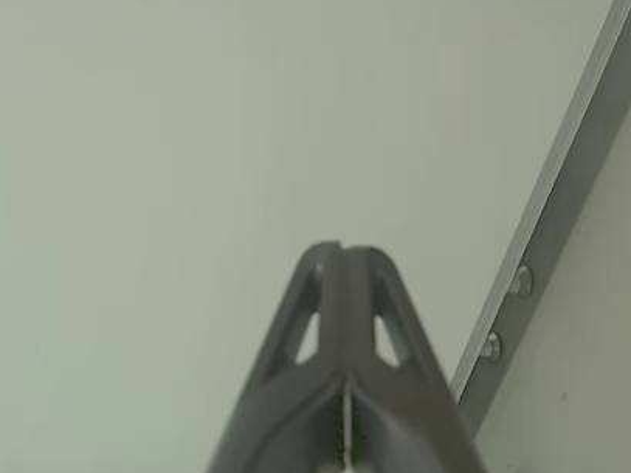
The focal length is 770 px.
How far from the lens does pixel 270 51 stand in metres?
0.647

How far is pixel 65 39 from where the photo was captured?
611 mm

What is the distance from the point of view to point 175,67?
637mm

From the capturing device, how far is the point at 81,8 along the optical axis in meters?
0.602

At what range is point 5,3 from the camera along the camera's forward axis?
0.589 metres

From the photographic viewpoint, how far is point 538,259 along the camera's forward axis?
81.1cm

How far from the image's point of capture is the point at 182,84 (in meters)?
0.644
